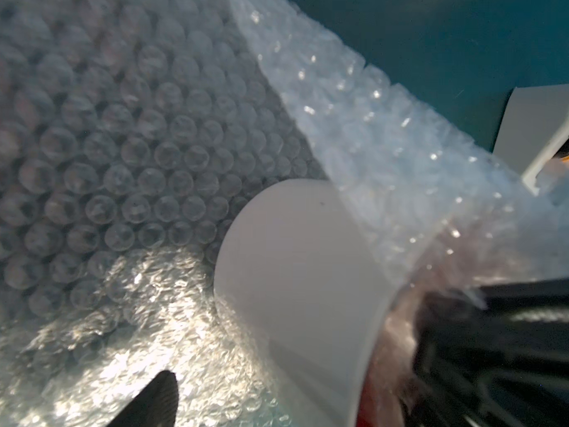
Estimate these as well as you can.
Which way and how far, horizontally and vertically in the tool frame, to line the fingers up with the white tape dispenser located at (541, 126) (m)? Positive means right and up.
[0.210, 0.037]
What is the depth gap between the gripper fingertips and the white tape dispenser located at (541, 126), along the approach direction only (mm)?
171
